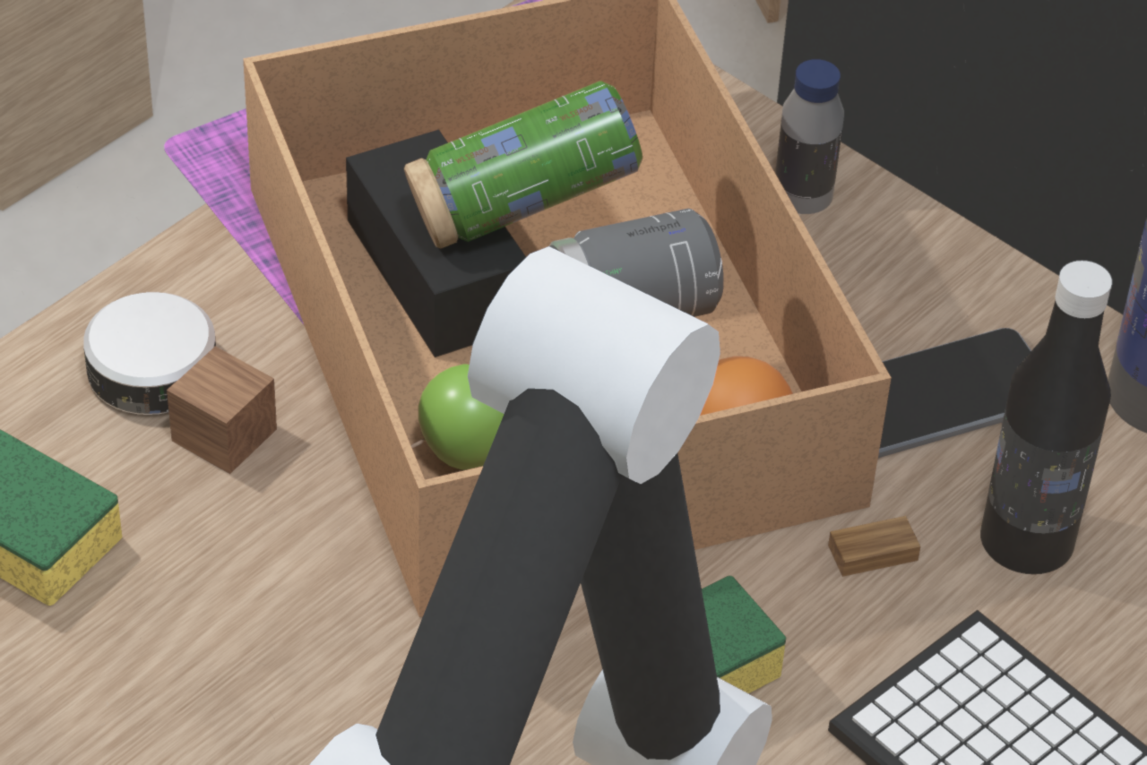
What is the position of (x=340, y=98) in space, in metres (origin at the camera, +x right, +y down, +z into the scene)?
(-0.160, -0.194, 2.051)

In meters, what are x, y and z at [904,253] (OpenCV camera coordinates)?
(0.229, -0.089, 2.071)

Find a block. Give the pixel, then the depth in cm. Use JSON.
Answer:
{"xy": [874, 545], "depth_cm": 186.9}

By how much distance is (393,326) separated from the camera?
2.00 m

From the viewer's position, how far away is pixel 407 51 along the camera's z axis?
204.1 centimetres

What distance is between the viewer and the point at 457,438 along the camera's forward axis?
1.87m

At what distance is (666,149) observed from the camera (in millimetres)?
2131

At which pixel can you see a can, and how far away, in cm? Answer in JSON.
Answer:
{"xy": [144, 349], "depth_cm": 193.5}

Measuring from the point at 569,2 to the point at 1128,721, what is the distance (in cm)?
62.9

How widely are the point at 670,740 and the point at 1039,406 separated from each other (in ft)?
1.11

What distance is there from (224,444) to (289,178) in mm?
179

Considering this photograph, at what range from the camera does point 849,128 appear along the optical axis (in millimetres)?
2634

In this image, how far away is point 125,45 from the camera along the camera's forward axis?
341.0 centimetres

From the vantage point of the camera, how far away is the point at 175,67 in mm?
3584

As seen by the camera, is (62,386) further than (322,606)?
Yes

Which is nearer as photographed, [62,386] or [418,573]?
[418,573]

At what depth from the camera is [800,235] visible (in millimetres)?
1907

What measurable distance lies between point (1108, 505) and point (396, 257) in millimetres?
493

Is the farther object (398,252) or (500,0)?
(500,0)
